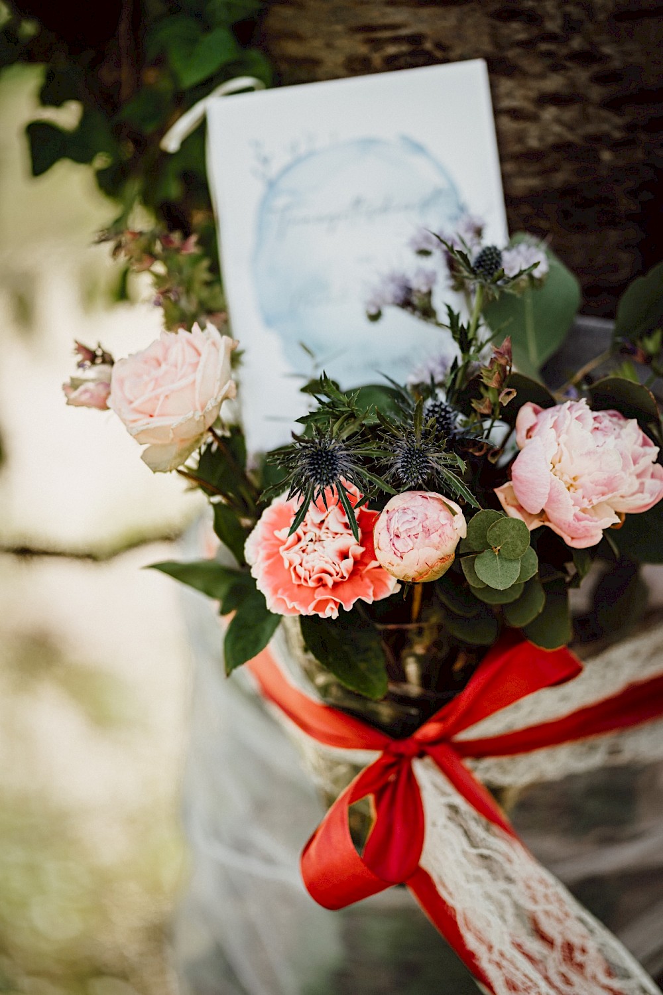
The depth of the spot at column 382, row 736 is 58.0 cm.
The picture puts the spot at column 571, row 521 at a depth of 44.2 cm.
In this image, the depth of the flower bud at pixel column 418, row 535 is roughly 41.3 cm.
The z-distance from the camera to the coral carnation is 43.4 cm.
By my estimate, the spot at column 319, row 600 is 43.6 cm from the camera.
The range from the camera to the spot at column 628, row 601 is 58.1 cm.
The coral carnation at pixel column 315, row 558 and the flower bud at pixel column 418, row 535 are 4.5 cm apart.
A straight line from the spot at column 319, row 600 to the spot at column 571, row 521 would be 10.6 cm long.
